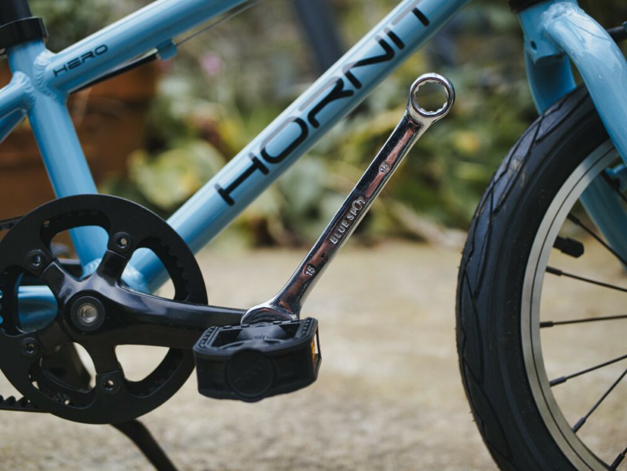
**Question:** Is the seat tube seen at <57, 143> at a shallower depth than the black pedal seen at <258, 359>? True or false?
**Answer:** false

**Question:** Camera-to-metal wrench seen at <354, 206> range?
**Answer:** roughly 22.0 in

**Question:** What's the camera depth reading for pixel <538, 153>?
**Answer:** roughly 21.7 in

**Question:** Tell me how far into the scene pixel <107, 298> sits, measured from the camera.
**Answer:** roughly 22.3 in

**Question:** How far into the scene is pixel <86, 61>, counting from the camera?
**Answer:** roughly 23.8 in

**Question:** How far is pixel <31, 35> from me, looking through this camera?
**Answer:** roughly 23.9 in

